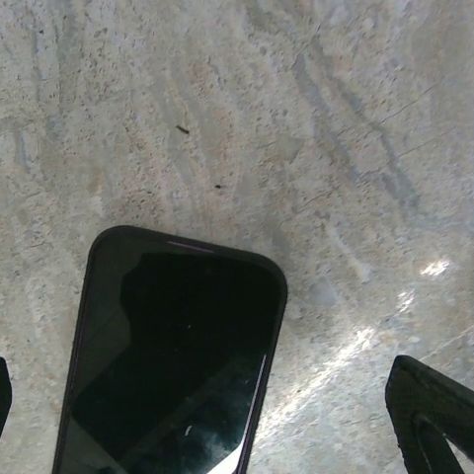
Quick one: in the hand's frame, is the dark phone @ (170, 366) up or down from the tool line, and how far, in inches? 1.5 inches down
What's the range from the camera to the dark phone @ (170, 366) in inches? 5.9 inches
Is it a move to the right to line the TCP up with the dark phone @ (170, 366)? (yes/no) no
